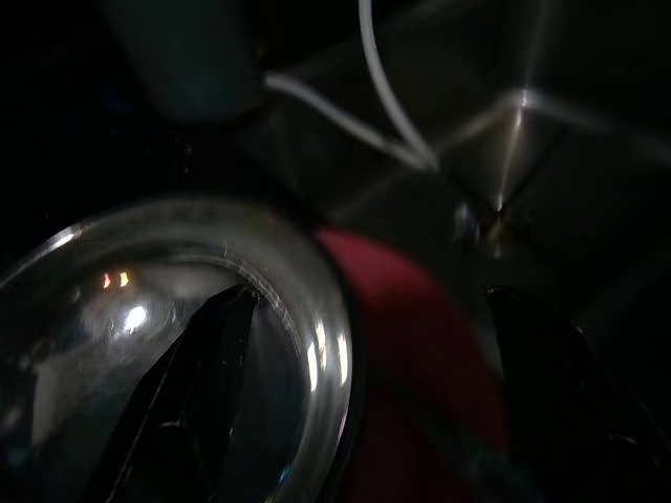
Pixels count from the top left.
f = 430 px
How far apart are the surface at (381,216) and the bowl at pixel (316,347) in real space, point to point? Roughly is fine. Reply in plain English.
The surface at (381,216) and the bowl at pixel (316,347) sit about 17 inches from each other.
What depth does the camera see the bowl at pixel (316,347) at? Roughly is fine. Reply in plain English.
The depth of the bowl at pixel (316,347) is 6 inches.
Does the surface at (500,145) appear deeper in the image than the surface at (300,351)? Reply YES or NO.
YES.
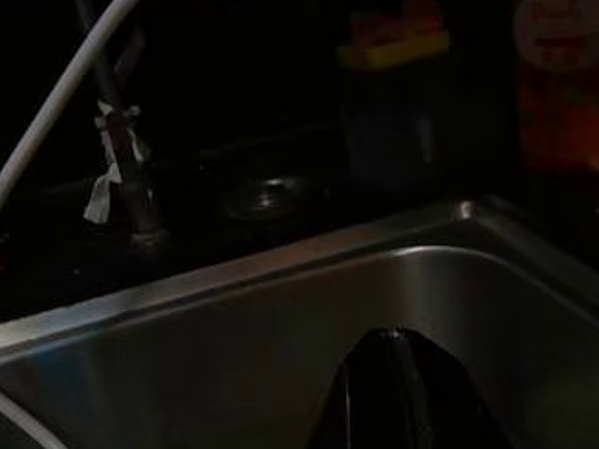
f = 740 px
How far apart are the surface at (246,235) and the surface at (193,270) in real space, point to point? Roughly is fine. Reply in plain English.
The surface at (246,235) and the surface at (193,270) sit about 2 inches from each other.
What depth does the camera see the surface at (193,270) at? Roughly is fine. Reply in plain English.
The depth of the surface at (193,270) is 23 inches.
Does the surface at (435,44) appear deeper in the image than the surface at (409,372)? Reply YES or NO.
YES.
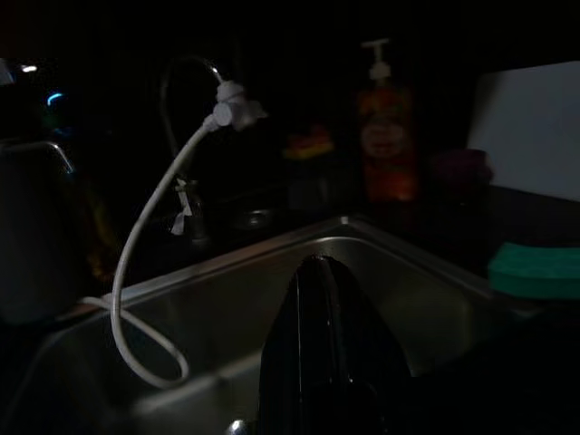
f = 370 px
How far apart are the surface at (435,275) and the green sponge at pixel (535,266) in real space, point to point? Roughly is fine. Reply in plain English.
The surface at (435,275) and the green sponge at pixel (535,266) sit about 5 inches from each other.
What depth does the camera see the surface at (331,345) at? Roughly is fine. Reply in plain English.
The depth of the surface at (331,345) is 3 inches.
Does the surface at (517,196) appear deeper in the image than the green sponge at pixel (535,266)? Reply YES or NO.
YES.
